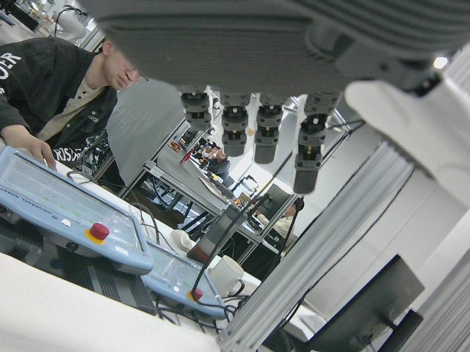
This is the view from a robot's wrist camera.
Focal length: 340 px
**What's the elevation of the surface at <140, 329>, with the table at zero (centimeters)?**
Measured up from the table, the surface at <140, 329> is at 0.0 centimetres.

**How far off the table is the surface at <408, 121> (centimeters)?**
The surface at <408, 121> is 30.2 centimetres above the table.

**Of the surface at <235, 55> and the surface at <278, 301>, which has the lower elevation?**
Of the surface at <235, 55> and the surface at <278, 301>, the surface at <278, 301> is lower.

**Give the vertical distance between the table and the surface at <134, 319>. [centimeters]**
Relative to the table, the height of the surface at <134, 319> is 0.0 centimetres.

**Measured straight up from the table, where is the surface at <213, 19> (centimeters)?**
Measured up from the table, the surface at <213, 19> is at 28.6 centimetres.

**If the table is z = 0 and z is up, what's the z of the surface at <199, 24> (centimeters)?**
Measured up from the table, the surface at <199, 24> is at 28.3 centimetres.

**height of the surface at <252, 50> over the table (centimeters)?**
The surface at <252, 50> is 28.8 centimetres above the table.

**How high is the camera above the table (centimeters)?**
The camera is 26.8 centimetres above the table.

